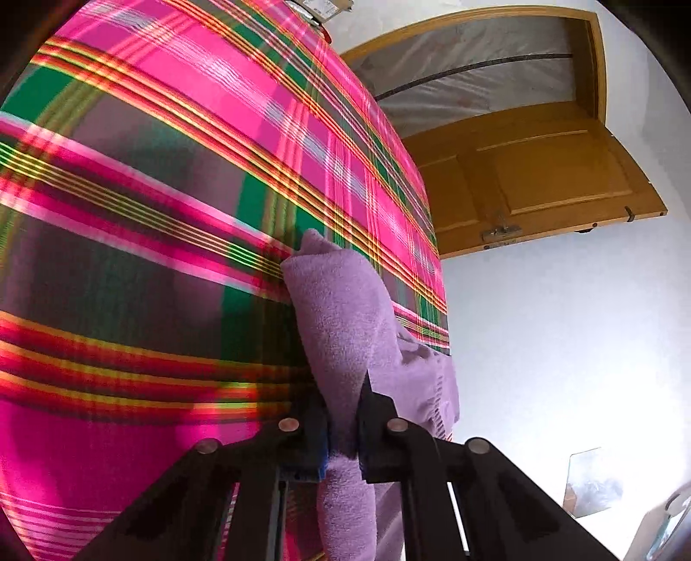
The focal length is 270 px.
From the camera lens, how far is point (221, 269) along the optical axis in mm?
127

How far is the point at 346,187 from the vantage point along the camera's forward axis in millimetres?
259

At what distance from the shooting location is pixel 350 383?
113 mm

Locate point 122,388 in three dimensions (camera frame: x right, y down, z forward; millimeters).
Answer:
(-87, 34, 74)

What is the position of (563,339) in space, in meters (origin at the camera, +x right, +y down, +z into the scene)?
(1.069, 0.178, 0.938)

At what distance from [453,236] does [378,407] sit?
3.942 ft

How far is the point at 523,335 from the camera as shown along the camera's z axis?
1.062m

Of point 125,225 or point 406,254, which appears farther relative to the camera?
point 406,254

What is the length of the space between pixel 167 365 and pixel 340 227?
187 millimetres

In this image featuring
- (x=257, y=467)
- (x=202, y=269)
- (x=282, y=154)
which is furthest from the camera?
(x=282, y=154)

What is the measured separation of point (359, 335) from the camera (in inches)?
5.00

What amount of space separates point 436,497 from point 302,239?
0.556ft

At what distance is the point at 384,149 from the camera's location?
431 millimetres

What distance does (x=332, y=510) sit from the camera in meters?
0.100

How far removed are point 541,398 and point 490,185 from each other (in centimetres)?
108.3

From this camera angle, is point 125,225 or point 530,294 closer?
point 125,225

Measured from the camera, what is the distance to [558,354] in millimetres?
938

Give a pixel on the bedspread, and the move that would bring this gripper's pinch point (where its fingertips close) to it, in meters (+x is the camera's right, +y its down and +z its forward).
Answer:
(173, 173), offset (-0.086, -0.101, -0.027)
